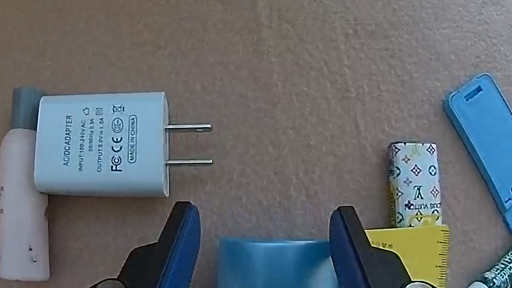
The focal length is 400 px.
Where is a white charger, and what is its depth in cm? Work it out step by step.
Position in the image: (101, 144)
Edge pixels: (123, 93), (123, 196)
Size in pixels = 196 - 93 = 103 px
Actual size ≈ 3.4 cm
Depth = focal length × actual size / size in pixels = 400 × 3.4 / 103 = 13.2 cm
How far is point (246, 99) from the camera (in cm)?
16.1
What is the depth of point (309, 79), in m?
0.168
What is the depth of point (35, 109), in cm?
12.9
